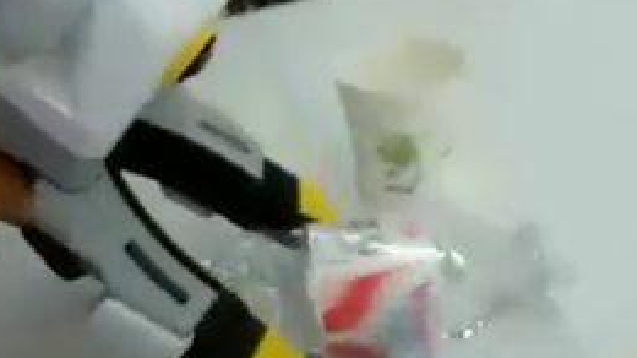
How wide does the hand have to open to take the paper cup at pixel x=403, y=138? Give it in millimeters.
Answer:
Approx. 54 millimeters.
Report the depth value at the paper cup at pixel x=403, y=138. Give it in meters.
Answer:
Approx. 0.257 meters.
